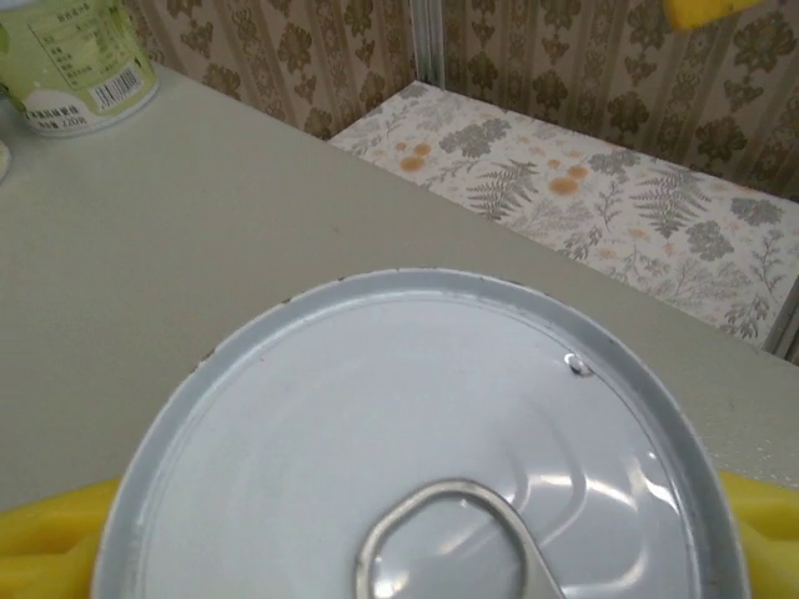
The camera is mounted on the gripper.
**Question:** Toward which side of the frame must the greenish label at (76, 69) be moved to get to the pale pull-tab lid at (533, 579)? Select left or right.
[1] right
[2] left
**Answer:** 1

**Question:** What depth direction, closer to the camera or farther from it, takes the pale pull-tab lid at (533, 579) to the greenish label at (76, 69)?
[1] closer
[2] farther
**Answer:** 2

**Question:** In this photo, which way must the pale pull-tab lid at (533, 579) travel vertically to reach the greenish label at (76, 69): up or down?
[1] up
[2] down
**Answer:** 1

